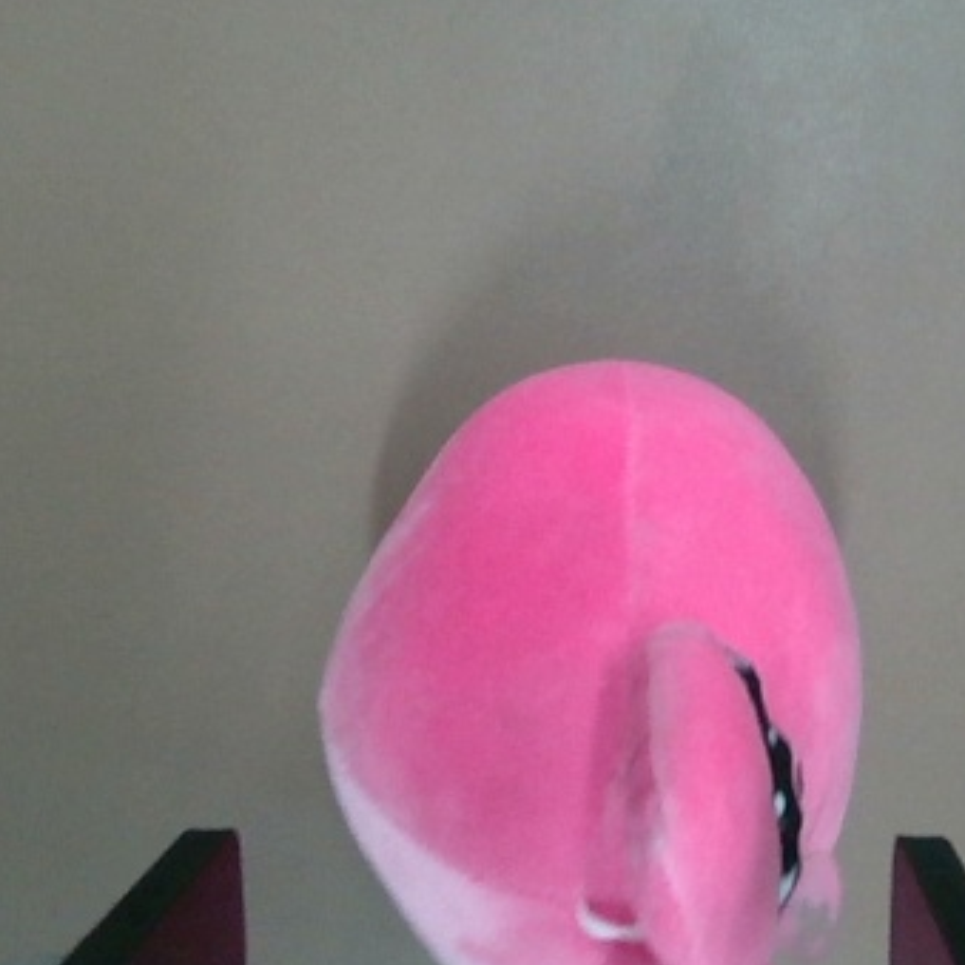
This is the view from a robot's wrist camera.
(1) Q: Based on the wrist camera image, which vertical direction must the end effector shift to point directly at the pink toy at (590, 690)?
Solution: up
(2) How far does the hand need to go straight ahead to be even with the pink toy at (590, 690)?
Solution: 63 millimetres
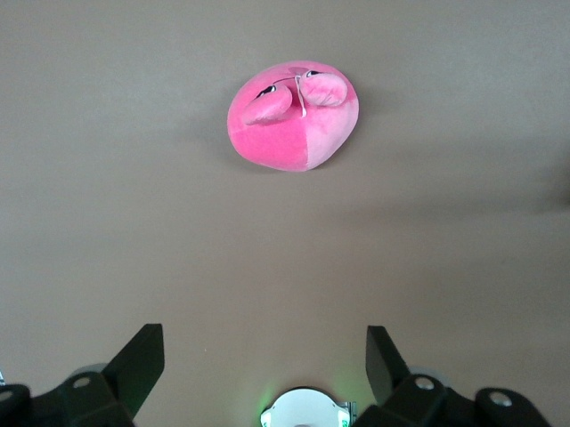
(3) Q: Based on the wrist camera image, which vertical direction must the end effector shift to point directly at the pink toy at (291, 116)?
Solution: up
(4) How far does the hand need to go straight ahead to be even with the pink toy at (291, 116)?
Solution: 278 millimetres
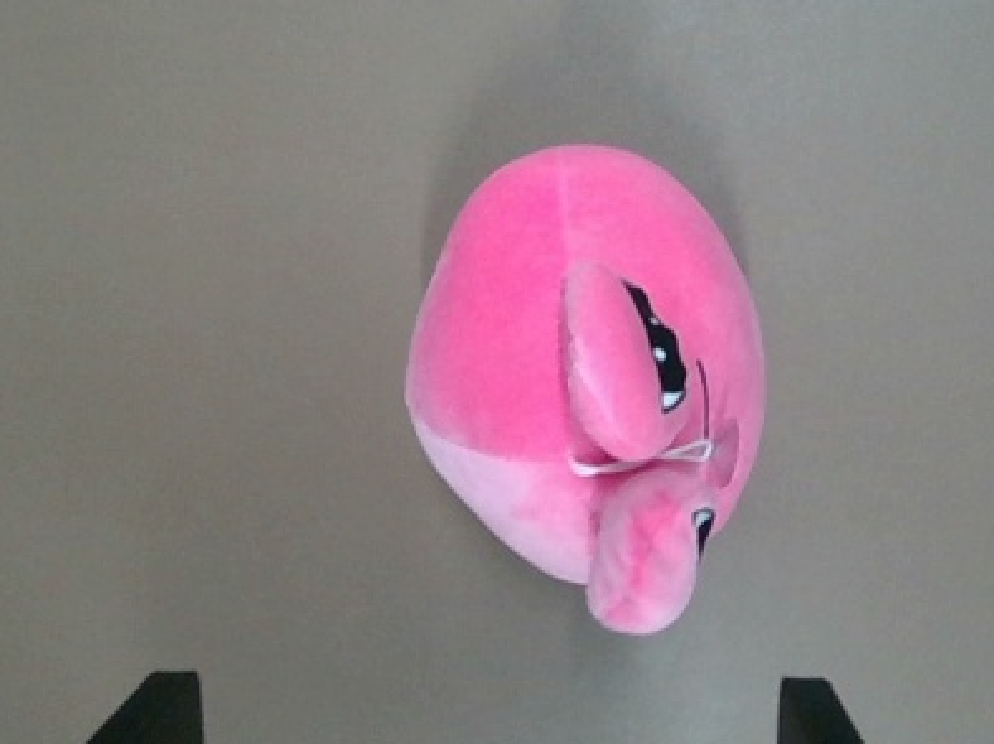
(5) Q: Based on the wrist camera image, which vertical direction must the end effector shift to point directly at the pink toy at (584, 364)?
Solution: up
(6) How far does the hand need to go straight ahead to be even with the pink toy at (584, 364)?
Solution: 154 millimetres
